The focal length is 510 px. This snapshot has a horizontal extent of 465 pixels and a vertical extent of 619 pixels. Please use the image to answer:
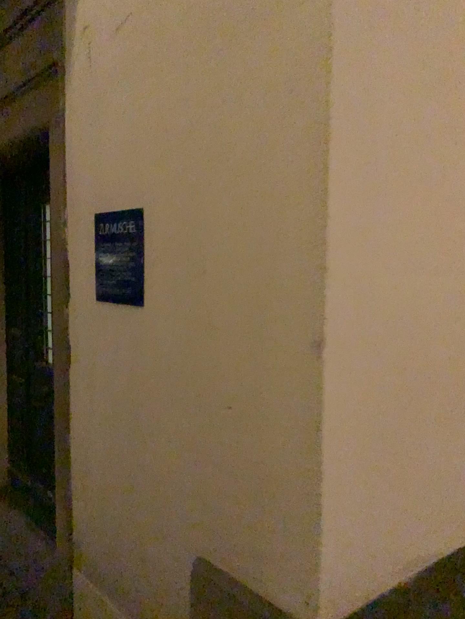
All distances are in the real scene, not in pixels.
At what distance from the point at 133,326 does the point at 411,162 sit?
2.87ft

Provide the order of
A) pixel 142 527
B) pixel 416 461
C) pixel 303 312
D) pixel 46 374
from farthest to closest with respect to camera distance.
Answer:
pixel 46 374 → pixel 142 527 → pixel 416 461 → pixel 303 312

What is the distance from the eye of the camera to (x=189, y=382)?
132cm

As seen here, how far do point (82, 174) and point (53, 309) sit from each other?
1.77 feet

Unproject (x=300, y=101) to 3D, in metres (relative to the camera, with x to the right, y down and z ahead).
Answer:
(0.14, -0.40, 1.02)

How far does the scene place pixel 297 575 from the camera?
1.08 m

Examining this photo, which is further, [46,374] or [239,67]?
[46,374]

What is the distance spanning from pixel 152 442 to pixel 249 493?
393 millimetres

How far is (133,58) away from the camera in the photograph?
1.45 m

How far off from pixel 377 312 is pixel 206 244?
0.44m

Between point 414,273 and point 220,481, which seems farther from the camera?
point 220,481

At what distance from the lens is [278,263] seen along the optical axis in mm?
1080

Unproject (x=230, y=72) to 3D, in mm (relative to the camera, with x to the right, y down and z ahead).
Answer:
(-3, -523, 1158)

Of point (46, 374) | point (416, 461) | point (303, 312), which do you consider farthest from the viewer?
point (46, 374)

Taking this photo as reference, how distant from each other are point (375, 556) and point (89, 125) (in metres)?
1.49

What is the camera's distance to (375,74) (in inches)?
40.8

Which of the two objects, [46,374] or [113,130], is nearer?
[113,130]

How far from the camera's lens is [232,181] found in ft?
3.85

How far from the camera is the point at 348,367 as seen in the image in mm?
1053

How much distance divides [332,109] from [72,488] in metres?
1.60

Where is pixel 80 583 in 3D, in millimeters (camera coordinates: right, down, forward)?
(-565, 1045, 1904)

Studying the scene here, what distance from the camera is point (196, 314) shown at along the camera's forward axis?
4.23ft

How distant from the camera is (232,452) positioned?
47.8 inches
